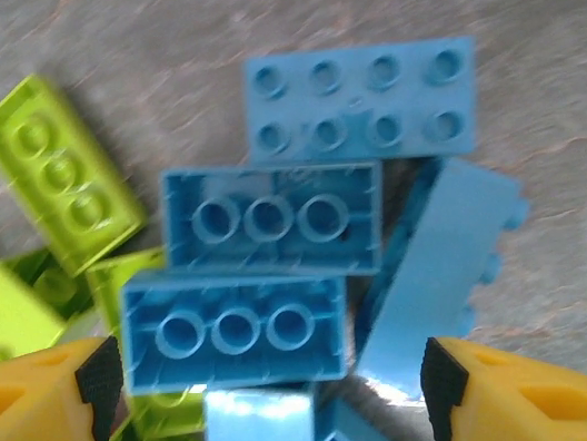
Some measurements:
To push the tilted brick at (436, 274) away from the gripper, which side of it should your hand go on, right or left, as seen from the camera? Left
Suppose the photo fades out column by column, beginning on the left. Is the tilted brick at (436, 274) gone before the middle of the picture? No
